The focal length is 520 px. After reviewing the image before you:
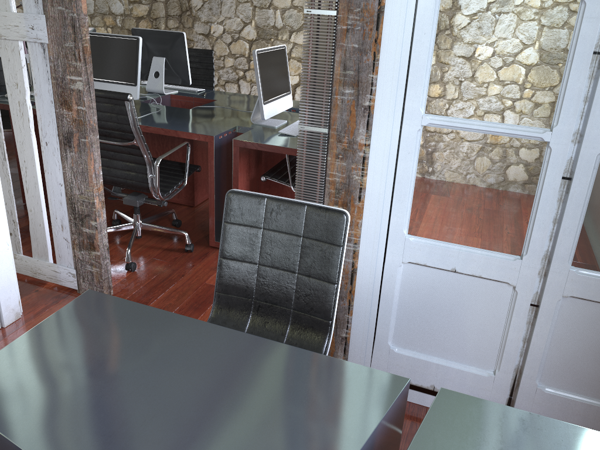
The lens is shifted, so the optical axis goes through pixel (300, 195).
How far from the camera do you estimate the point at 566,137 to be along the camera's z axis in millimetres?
1606

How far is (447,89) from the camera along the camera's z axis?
1.70m

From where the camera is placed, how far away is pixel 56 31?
2.25 meters

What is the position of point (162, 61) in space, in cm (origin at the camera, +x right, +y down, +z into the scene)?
(-109, -106, 408)

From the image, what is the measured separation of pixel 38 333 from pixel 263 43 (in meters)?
4.02

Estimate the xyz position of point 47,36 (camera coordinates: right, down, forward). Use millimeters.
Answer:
(-1104, -697, 2270)

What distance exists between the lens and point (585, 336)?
71.1 inches

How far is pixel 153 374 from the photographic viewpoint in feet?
4.14

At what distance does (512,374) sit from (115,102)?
223cm

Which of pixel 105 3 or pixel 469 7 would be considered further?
pixel 105 3

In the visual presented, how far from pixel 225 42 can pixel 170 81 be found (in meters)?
1.12

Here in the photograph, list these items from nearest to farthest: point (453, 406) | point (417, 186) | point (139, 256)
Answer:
point (453, 406)
point (417, 186)
point (139, 256)

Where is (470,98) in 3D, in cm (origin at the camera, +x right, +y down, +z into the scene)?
(55, -32, 168)

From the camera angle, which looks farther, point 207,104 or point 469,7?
point 207,104

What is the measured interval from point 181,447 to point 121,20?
205 inches

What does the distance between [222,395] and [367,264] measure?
923 millimetres

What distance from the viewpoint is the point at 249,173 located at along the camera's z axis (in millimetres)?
3222

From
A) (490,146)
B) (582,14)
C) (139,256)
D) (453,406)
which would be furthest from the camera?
(139,256)

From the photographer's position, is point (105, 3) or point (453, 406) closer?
point (453, 406)

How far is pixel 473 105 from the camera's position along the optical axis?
1684 millimetres

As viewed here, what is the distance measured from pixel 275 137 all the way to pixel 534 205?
1698 mm

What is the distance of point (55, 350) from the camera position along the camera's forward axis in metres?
1.33

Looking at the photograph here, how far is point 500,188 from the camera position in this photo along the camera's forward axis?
5.71 ft
